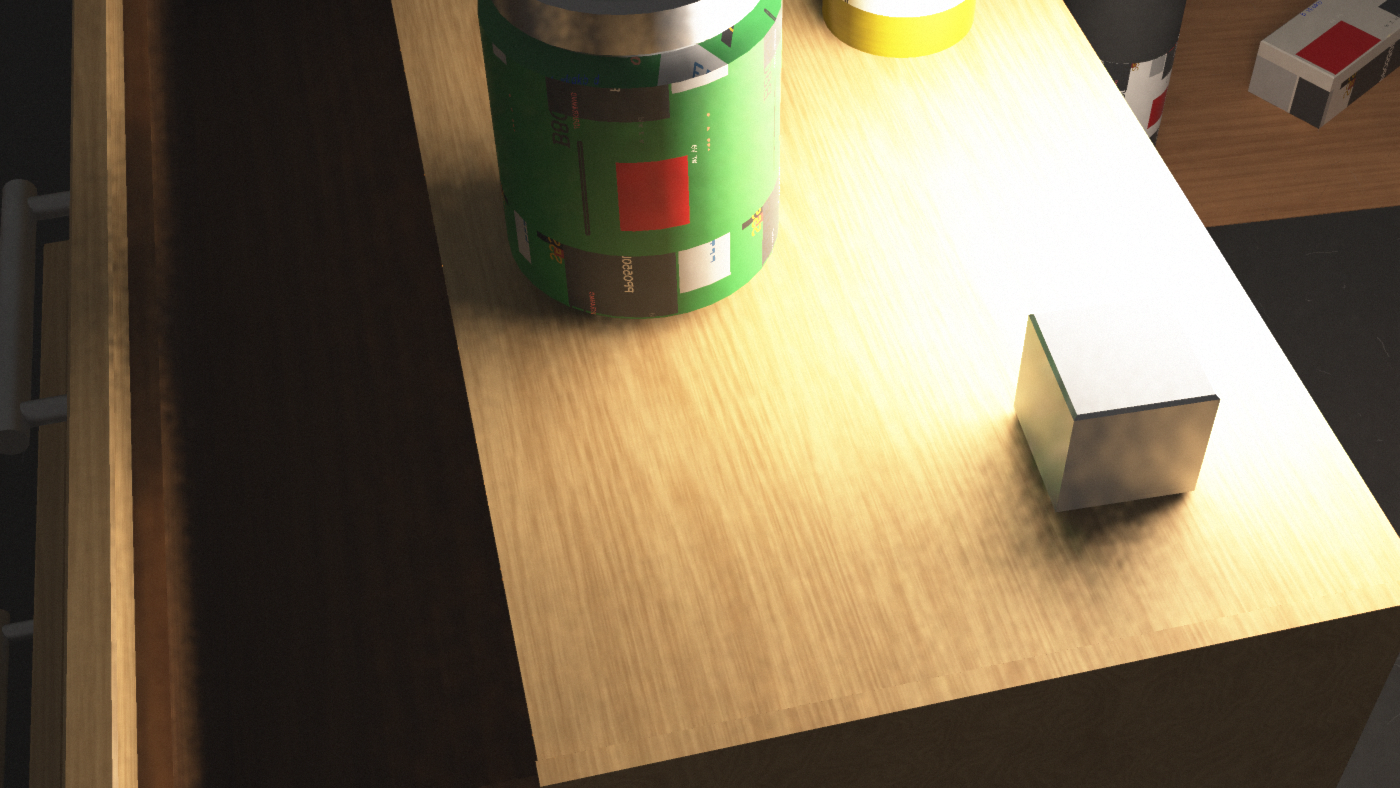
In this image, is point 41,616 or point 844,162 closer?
point 844,162

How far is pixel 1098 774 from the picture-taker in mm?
430

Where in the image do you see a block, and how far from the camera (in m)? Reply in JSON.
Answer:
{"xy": [1114, 402], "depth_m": 0.402}

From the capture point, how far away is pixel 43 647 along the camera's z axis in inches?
26.73

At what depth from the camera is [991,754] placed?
1.349 ft

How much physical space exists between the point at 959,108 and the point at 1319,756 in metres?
0.207

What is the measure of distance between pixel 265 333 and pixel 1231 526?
1.126ft

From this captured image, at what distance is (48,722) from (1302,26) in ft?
2.545

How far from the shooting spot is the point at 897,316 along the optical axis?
470 millimetres

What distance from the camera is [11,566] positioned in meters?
0.841

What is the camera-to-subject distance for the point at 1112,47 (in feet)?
2.914

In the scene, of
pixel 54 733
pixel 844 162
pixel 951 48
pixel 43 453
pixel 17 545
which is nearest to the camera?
pixel 844 162

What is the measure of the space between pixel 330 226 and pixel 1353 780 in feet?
1.557

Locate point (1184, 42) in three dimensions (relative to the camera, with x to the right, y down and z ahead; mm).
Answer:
(295, -214, 1093)

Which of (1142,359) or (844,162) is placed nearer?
(1142,359)

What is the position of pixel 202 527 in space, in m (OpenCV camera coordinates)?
(-0.146, 0.039, 0.526)

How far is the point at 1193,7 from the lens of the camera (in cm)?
111.7

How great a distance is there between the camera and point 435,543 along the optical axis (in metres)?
0.556
